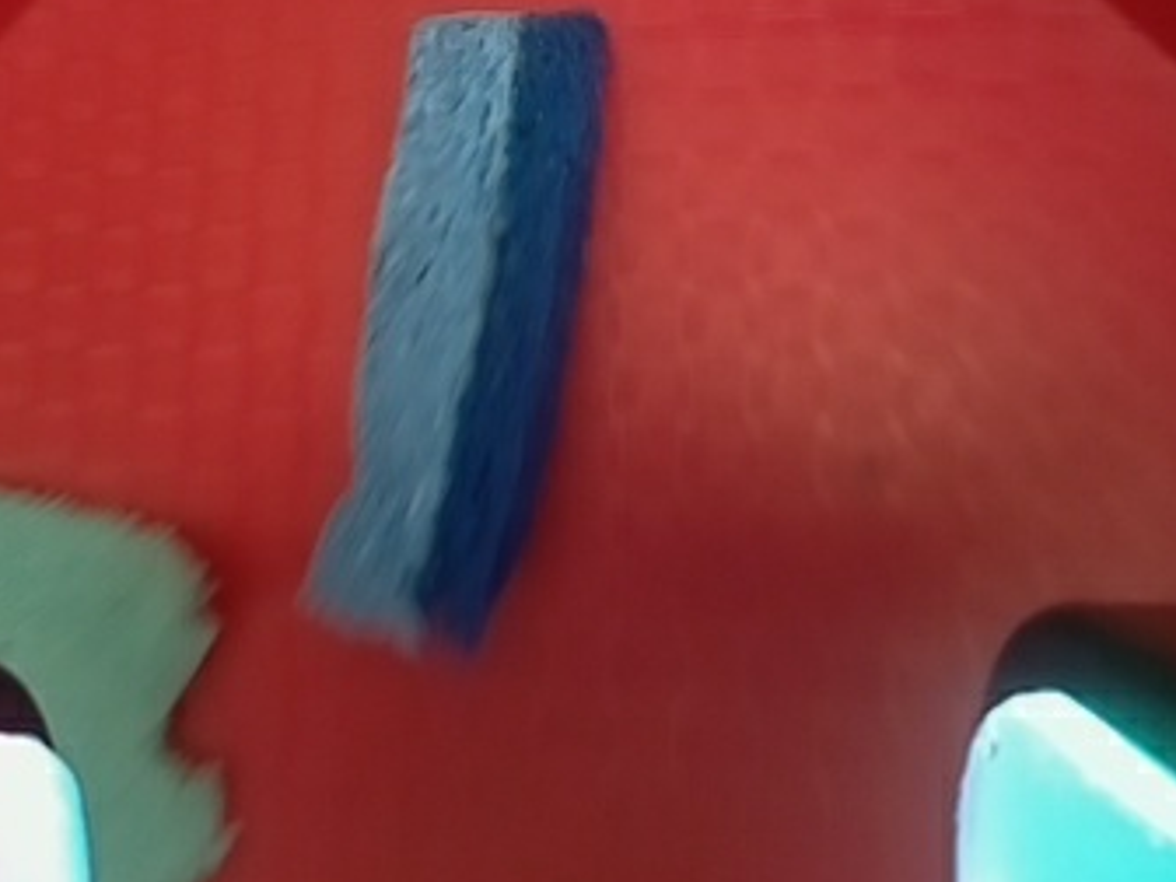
need width of the blue sponge
Report lengths in millimeters.
30mm

Tell me the distance from the viewpoint to the blue sponge. Report lengths in millimeters.
160mm

Check the length of the blue sponge. Report lengths in millimeters.
89mm

